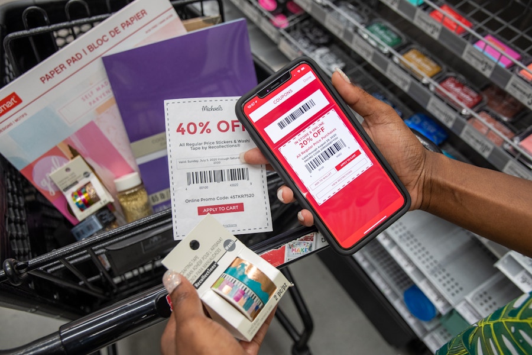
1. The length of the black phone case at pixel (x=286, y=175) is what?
It's about 15.6 cm long.
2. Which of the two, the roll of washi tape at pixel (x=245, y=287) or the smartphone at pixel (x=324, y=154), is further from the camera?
Looks like the smartphone.
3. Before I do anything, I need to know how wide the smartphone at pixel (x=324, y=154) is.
7.8 cm or so.
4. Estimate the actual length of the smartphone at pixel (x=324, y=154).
Around 15.9 cm long.
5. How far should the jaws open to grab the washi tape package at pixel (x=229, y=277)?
About 5.1 cm, judging by the image.
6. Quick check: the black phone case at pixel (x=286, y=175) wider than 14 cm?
no
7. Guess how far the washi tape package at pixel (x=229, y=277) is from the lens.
It's 41.8 cm away.
